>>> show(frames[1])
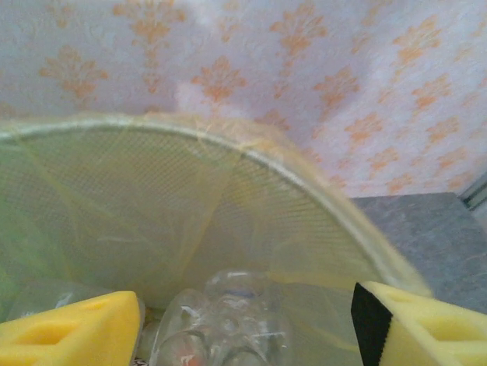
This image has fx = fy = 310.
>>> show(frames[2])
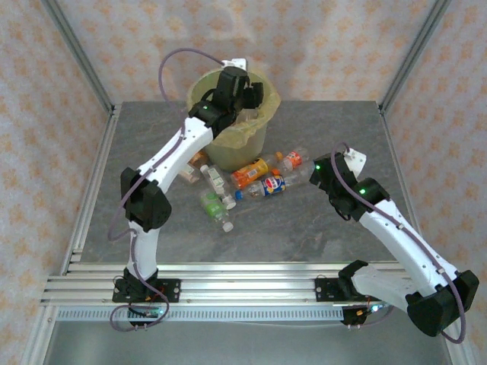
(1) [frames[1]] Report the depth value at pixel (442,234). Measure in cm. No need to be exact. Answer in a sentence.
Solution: The estimated depth of pixel (442,234) from the camera is 55 cm.
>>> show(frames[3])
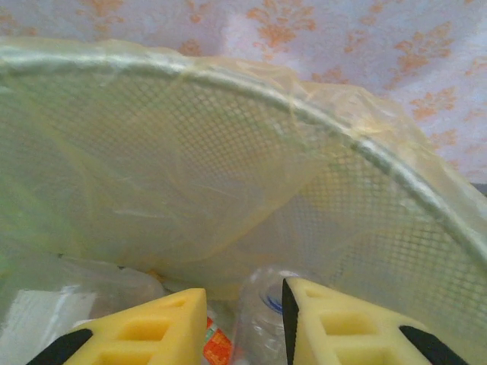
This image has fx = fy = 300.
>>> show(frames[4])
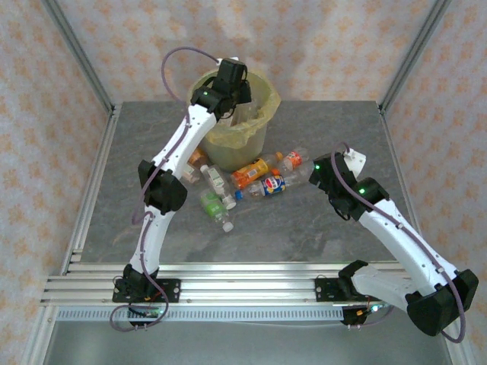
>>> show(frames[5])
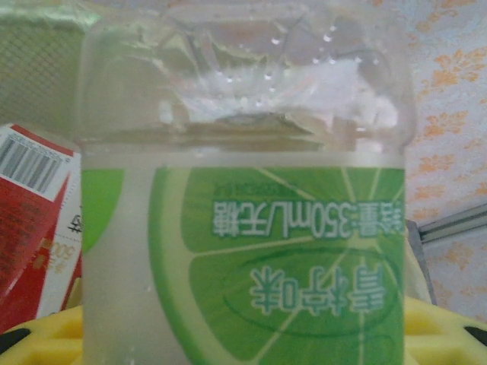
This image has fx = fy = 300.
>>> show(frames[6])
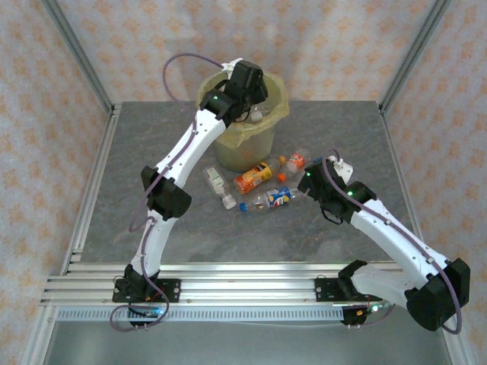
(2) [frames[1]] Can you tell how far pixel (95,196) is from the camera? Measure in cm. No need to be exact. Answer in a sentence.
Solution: The estimated depth of pixel (95,196) from the camera is 20 cm.
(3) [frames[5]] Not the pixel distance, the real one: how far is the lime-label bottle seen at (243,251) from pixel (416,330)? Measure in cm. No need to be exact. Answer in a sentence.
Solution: distance from the lime-label bottle seen at (243,251) to pixel (416,330) is roughly 5 cm
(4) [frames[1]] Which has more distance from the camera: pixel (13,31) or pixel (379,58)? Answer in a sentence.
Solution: Between pixel (379,58) and pixel (13,31), the more distant from the lens is pixel (379,58).
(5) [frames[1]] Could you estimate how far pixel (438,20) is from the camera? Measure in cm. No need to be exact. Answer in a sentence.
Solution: Judging by eye, pixel (438,20) is 32 cm from the camera.
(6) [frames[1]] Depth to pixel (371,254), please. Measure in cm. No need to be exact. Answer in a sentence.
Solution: The distance between the lens and pixel (371,254) is 14 cm.
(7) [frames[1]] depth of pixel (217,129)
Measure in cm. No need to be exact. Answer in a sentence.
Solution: The z-distance from the camera to pixel (217,129) is 18 cm.
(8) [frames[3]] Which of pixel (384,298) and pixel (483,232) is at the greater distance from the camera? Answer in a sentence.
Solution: Depth comparison of pixel (384,298) and pixel (483,232): the farther is pixel (384,298).
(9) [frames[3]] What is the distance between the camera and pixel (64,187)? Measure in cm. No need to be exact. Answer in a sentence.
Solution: Seen from the camera, pixel (64,187) lies at a depth of 14 cm.
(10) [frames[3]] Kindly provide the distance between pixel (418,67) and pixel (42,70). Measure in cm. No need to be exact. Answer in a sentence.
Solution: The segment joining pixel (418,67) and pixel (42,70) has a length of 33 cm.
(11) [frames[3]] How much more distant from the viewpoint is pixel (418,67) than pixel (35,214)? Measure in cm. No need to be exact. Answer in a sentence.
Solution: The depth of pixel (418,67) exceeds that of pixel (35,214) by 15 cm.
